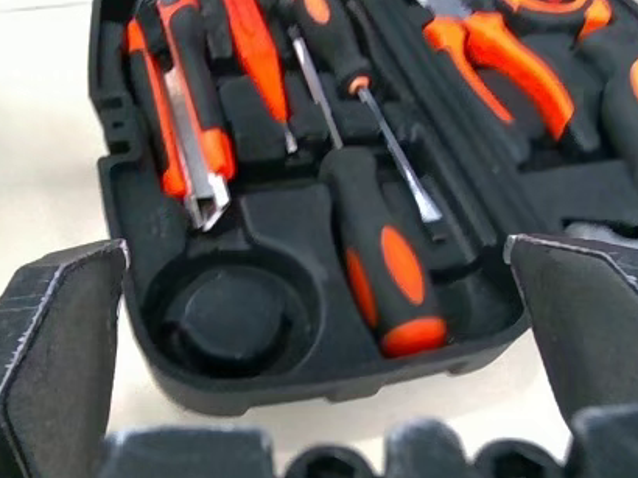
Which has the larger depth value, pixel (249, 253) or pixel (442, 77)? Pixel (442, 77)
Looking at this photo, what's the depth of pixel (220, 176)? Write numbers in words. Two hundred twenty-nine millimetres
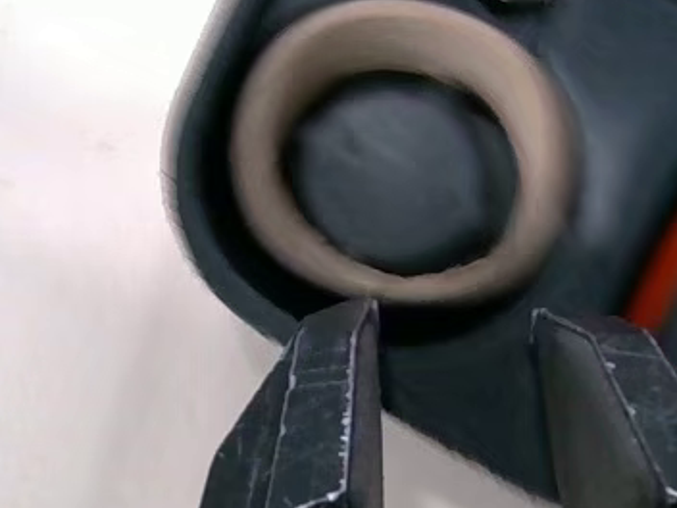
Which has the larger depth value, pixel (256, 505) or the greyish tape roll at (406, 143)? The greyish tape roll at (406, 143)
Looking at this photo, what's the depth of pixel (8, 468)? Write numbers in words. One hundred twenty-four millimetres
